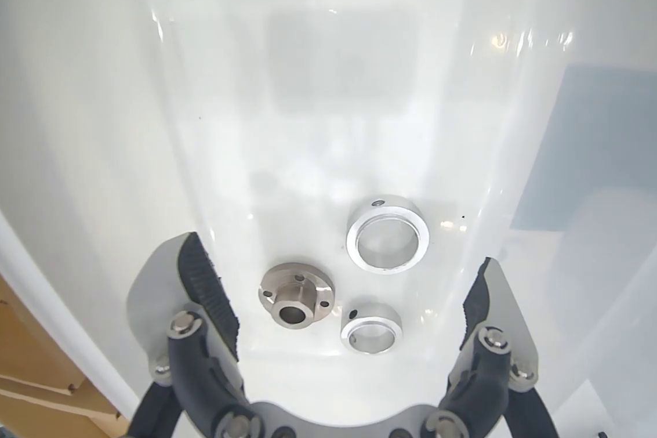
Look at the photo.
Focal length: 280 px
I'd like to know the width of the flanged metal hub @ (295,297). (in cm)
4.6 centimetres
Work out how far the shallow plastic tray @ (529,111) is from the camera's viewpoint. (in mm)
133 millimetres
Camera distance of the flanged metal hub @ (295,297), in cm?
18.3 centimetres
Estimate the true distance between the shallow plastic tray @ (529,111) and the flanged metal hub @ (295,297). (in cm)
16.7 centimetres
